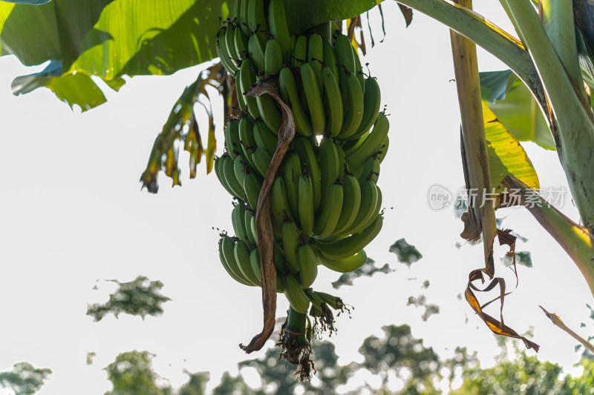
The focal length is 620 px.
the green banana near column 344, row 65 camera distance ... 1.29 m.
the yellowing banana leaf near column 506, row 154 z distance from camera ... 1.52 m.
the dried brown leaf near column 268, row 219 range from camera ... 1.12 m.
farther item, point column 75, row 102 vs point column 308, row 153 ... Point column 75, row 102.
